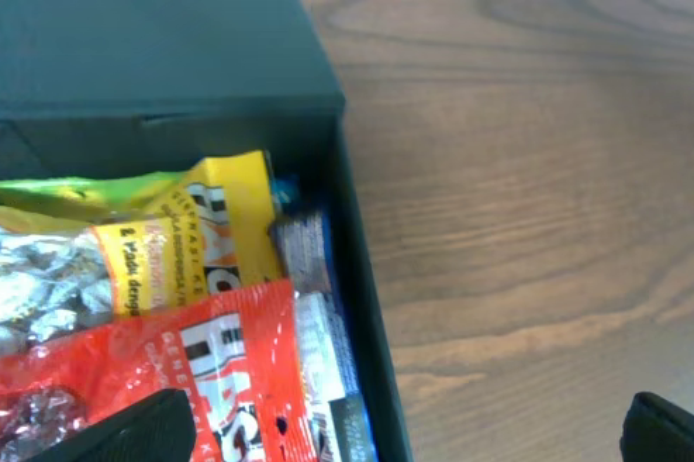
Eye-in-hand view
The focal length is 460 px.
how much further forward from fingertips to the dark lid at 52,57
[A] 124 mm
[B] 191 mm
A
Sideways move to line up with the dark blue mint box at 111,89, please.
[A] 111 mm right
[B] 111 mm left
B
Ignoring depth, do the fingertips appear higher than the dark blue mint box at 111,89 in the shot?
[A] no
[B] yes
A
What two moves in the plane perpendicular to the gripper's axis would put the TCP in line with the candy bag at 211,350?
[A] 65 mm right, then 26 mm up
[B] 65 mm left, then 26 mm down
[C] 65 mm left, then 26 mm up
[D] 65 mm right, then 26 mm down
B
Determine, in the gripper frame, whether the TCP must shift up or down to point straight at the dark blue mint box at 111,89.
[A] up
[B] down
A
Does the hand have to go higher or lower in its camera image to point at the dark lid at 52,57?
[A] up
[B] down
A
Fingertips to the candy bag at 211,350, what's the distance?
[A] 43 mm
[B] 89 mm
B
